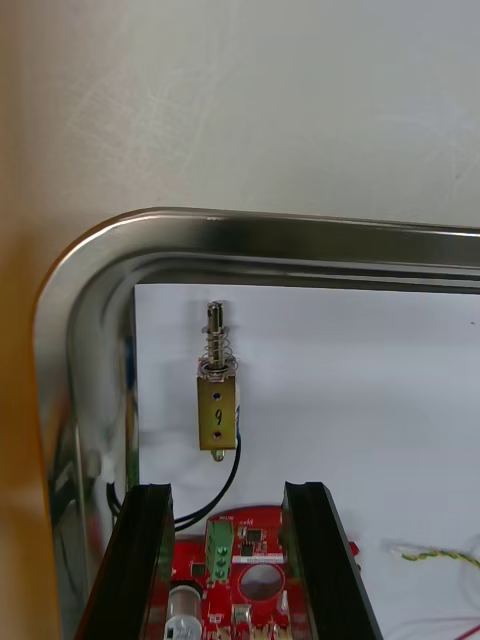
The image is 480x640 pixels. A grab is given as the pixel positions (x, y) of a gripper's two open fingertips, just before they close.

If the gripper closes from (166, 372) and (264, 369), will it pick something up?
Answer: Yes

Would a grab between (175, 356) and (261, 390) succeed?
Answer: Yes

